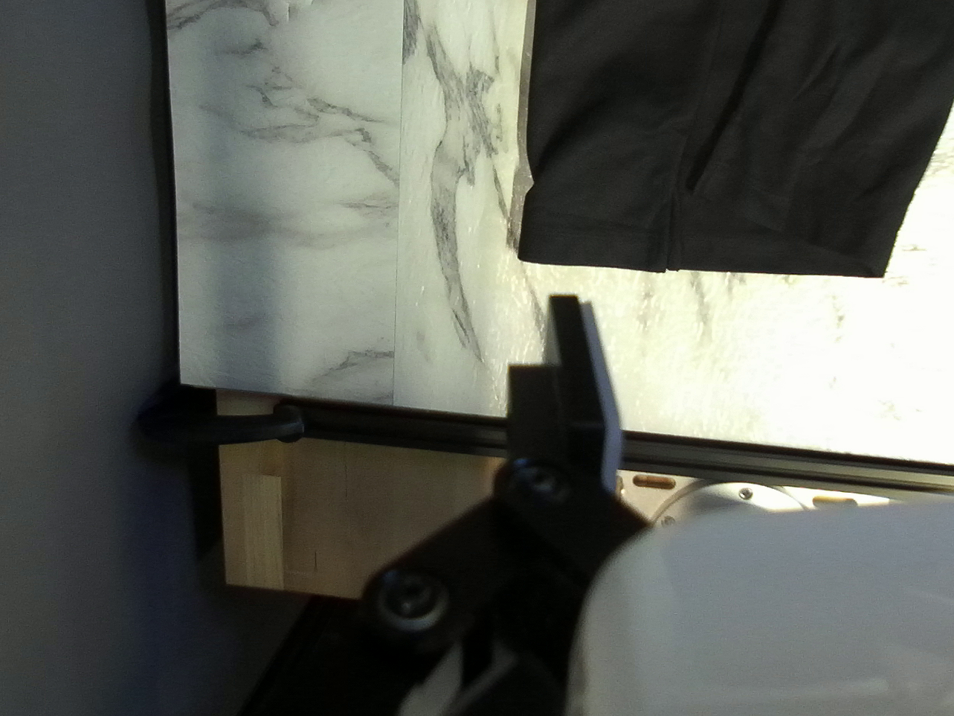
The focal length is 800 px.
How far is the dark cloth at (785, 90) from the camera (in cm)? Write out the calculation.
True size ≈ 24.3 cm
Edge pixels: (530, 84), (953, 94)
Size in pixels = √((953 - 530)² + (94 - 84)²) = 423 px
Depth = focal length × true size / size in pixels = 800 × 24.3 / 423 = 46.0 cm
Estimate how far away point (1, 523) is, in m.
0.438
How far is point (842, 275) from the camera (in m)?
0.493
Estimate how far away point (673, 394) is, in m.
0.536
